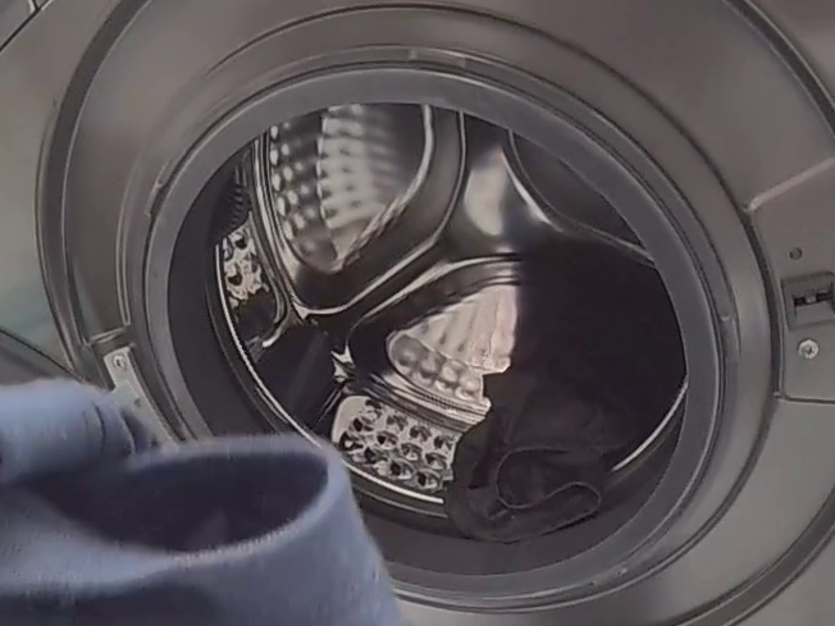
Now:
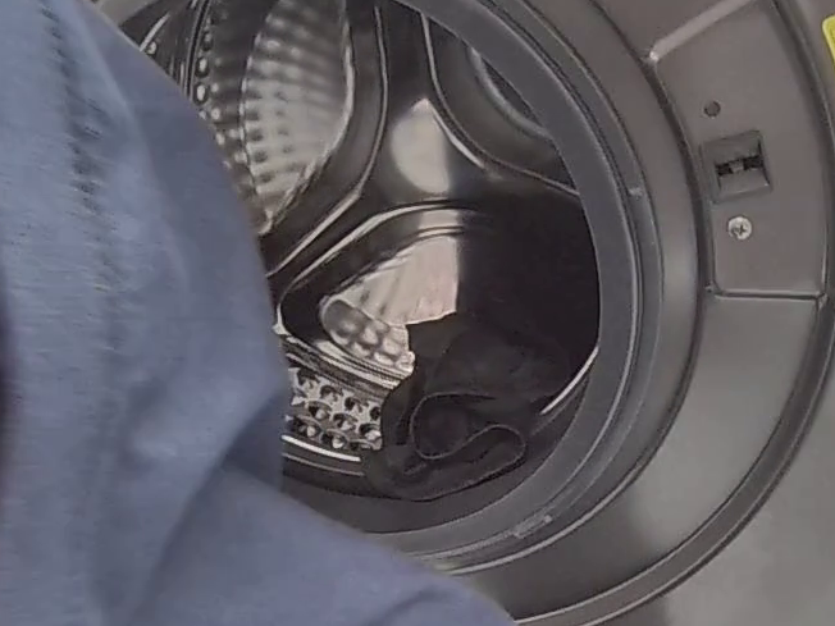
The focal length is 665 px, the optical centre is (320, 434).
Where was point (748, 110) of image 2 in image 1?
[825, 255]
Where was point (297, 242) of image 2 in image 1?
[368, 282]
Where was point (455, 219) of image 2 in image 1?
[522, 268]
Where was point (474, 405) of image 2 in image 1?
[551, 458]
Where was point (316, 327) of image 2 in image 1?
[383, 360]
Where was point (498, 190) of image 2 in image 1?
[562, 240]
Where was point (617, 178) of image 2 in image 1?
[707, 303]
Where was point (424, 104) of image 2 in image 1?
[496, 157]
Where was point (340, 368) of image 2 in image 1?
[406, 399]
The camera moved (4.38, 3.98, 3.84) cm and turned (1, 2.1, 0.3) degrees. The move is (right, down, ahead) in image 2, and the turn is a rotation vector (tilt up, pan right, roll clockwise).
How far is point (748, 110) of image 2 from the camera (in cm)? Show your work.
In image 1: (825, 255)
Lens distortion: too large to triangulate
Estimated depth ≈ 17.9 cm
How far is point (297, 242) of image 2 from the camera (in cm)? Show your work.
In image 1: (368, 282)
Lens distortion: small
Corrected for the turn = (368, 282) rotated by (-1, -2.1, -0.3) degrees = (343, 294)
Shift in y = 294 - 242 = 52 px
Pixels from centre = 294 - 434 = -140 px
Depth = (focal length · move down - pixels from centre · move ahead) / shift = (665 · 3.98 - (-140) · 3.84) / 52 = (2646.7 - (-537.6)) / 52 = 3184.3 / 52 = 61.2 cm
